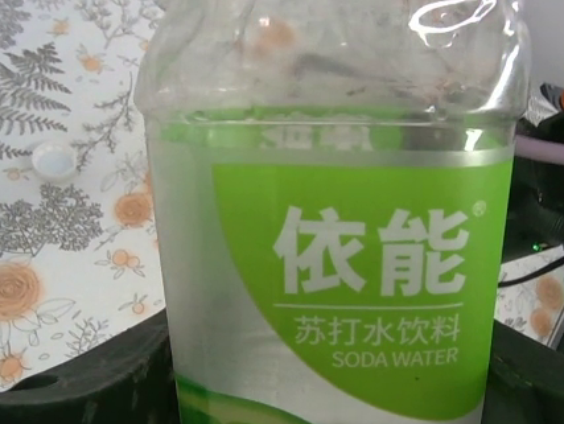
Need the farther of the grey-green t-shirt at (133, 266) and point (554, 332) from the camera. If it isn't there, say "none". none
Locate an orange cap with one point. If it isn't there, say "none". none
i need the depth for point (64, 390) 7 centimetres
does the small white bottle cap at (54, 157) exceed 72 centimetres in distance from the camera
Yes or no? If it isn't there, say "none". no
